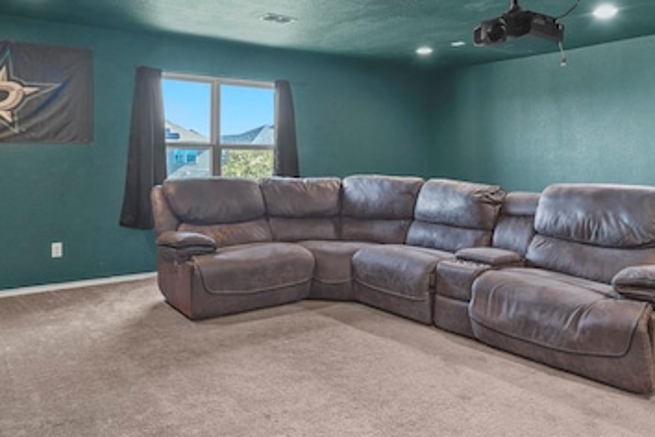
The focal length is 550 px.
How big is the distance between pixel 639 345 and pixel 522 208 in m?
1.44

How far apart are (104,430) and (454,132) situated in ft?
19.9

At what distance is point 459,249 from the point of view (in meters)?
4.21

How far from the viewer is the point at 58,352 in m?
3.25

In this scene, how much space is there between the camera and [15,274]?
4635mm

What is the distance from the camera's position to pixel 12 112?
4.46m

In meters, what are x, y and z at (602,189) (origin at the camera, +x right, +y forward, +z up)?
(1.75, 3.58, 0.20)

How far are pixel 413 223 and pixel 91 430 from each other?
3039mm

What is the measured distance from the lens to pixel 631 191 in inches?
135

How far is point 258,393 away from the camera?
9.07 ft

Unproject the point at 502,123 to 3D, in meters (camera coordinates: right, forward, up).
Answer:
(2.17, 6.79, 1.21)

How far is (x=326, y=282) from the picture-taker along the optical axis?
4394 millimetres

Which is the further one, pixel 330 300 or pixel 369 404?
pixel 330 300

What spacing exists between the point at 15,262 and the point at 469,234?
373 cm

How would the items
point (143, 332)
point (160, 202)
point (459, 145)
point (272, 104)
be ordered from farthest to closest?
point (459, 145) → point (272, 104) → point (160, 202) → point (143, 332)

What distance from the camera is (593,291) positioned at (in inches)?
124

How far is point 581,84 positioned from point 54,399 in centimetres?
567

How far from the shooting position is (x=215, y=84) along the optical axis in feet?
18.9

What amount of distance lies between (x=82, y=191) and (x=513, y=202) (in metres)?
3.68

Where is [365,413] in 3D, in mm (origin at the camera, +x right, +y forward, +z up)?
(163, 2577, -851)

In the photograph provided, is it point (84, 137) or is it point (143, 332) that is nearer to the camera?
point (143, 332)

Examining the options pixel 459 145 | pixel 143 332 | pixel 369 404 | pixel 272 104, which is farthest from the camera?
pixel 459 145

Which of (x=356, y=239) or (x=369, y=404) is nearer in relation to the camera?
(x=369, y=404)
